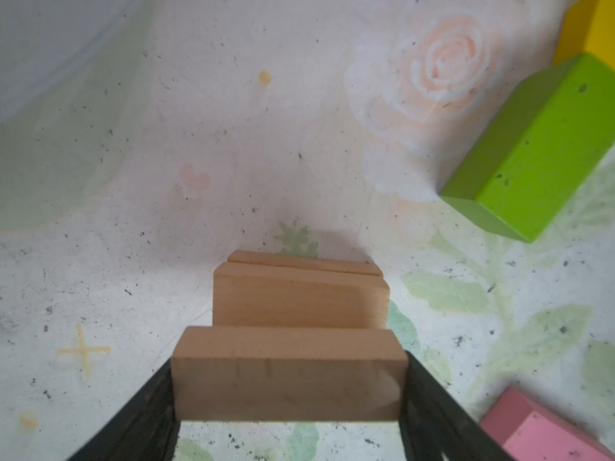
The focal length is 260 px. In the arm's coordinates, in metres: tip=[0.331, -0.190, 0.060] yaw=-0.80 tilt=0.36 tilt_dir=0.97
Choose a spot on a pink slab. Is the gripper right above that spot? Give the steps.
Pink slab: at (524, 426)
Spot straight below the gripper: (288, 372)
Error right in the image ≈ 0.113 m
Error up in the image ≈ -0.047 m
Image right, in the arm's axes = (cos(yaw), sin(yaw)) = (cos(-0.80), sin(-0.80)) = (0.697, -0.717)
Image up, in the arm's axes = (-sin(yaw), cos(yaw)) = (0.717, 0.697)
Move = error right * image right + error up * image up = 0.113 * (0.697, -0.717) + (-0.047) * (0.717, 0.697) = (0.045, -0.114) m
Target = tip + move = (0.331, -0.190) + (0.045, -0.114) = (0.376, -0.304) m
Distance to move = sqrt(0.045^2 + (-0.114)^2) = 0.123 m
Lined up (within 0.02 m)? 0.123 >= 0.02, so no
